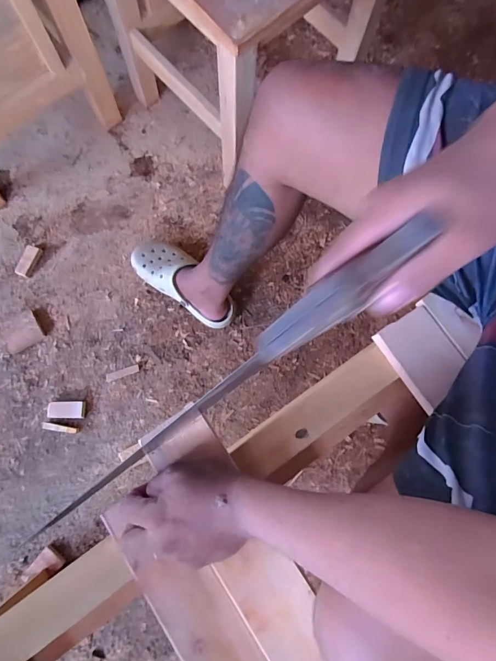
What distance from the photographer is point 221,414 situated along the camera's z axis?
0.847m

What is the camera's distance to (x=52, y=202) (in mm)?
942

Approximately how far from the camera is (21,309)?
2.920 feet

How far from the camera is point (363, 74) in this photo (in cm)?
41.9

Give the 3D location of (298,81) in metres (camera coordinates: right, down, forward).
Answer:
(0.057, -0.279, 0.423)

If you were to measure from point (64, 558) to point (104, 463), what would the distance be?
0.203 meters

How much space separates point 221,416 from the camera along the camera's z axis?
2.773 feet

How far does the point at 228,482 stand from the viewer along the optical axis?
35.3cm

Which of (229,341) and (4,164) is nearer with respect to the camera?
(229,341)

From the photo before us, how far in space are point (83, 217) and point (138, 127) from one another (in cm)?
28.8

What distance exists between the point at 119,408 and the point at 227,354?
274mm

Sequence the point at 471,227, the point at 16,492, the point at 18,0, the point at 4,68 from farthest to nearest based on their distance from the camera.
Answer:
1. the point at 16,492
2. the point at 4,68
3. the point at 18,0
4. the point at 471,227

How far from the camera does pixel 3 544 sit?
793 millimetres

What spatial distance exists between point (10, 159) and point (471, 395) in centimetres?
117.3

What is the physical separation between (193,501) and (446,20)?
147.8 cm

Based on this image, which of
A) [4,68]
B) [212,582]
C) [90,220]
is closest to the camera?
[212,582]

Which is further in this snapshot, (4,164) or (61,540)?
(4,164)

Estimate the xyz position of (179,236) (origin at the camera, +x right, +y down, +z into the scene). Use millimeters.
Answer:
(-171, -233, 929)

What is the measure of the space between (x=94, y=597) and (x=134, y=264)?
25.48 inches

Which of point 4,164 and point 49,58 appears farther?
point 4,164

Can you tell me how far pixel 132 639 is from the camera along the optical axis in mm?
755

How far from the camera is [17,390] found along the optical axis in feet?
2.787

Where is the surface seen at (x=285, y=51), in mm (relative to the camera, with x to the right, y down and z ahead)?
(105, -791, 1073)
